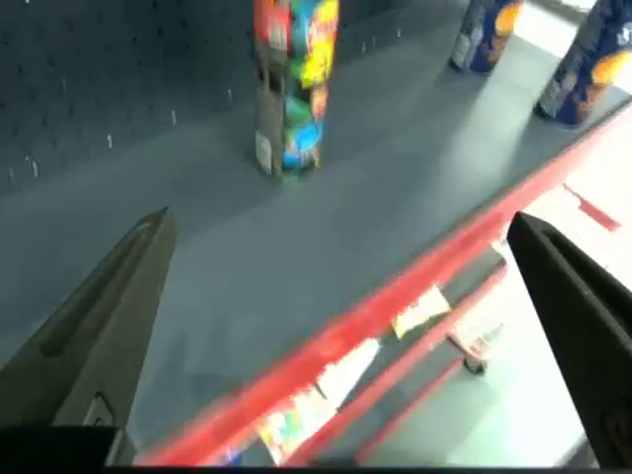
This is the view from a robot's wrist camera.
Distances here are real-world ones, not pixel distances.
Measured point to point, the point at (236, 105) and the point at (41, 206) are 23.7 cm apart.
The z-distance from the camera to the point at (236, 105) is 52.1 cm.
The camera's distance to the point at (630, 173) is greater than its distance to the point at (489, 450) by 84.5 cm.
